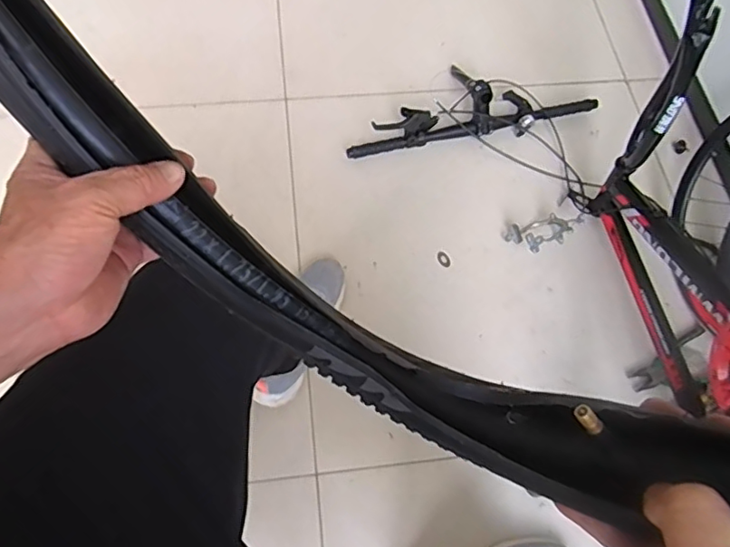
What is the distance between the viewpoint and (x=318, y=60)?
130.0 cm

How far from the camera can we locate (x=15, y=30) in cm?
29.9

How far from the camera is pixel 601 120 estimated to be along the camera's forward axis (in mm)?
1232

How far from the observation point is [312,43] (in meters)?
1.319

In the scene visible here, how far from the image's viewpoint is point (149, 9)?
4.517 ft

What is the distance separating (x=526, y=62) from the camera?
1304 millimetres

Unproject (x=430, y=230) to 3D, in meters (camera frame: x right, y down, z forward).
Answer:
(0.128, -0.084, 1.124)

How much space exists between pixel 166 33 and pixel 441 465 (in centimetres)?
113.5

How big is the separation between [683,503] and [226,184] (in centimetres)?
104.5

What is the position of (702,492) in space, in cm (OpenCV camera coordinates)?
(12.9, 8.4, 22.1)

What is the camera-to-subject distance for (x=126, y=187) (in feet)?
1.063

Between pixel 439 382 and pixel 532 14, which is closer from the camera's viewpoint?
pixel 439 382

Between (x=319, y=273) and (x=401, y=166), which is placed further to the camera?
(x=401, y=166)

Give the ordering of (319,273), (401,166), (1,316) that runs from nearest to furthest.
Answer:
(1,316) < (319,273) < (401,166)

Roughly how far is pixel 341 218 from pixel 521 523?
24.32 inches

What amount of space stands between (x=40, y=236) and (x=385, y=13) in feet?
4.050

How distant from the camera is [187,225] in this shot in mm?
367

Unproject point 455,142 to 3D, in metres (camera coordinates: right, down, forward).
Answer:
(0.185, -0.268, 1.188)

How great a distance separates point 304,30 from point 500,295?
2.489ft

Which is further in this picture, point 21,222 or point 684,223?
point 684,223

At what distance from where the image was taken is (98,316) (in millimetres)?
330

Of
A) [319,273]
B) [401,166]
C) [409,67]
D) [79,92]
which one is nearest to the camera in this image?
[79,92]

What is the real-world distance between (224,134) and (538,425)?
101.9 centimetres
